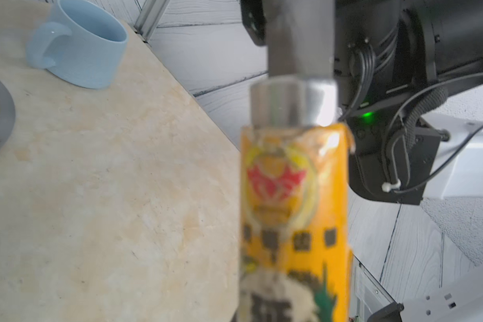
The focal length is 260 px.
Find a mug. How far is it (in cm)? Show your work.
Pixel: (86, 45)
Edges: (62, 79), (94, 4)
Size in pixels = √((94 − 62)² + (79 − 4)²) = 82 px
Physical size ≈ 11.9 cm
Depth = focal length × physical size / size in pixels = 260 × 11.9 / 82 = 37.7 cm
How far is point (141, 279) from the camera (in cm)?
29.4
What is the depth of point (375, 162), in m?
0.222
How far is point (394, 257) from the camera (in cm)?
64.6
